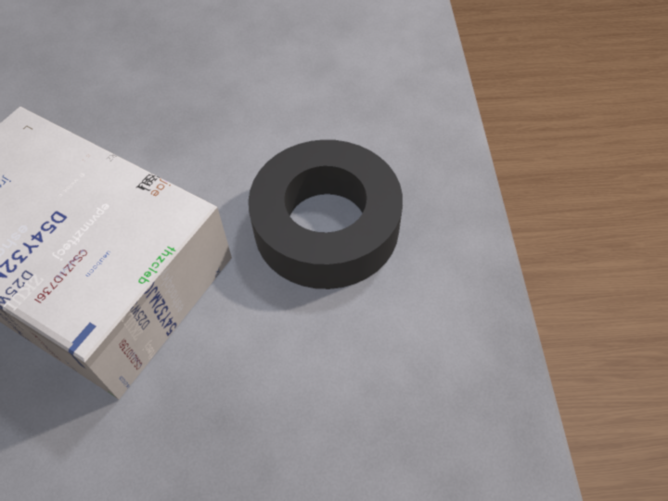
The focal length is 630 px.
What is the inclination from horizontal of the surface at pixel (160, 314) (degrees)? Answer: 90 degrees.
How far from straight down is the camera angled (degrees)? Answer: 32 degrees.
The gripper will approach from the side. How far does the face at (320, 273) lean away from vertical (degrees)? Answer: 0 degrees.
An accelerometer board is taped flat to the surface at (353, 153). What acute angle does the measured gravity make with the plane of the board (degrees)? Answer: 90 degrees.
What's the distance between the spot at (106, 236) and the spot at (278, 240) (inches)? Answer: 2.4 in.
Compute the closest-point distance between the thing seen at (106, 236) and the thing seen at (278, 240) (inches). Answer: 0.4 in.
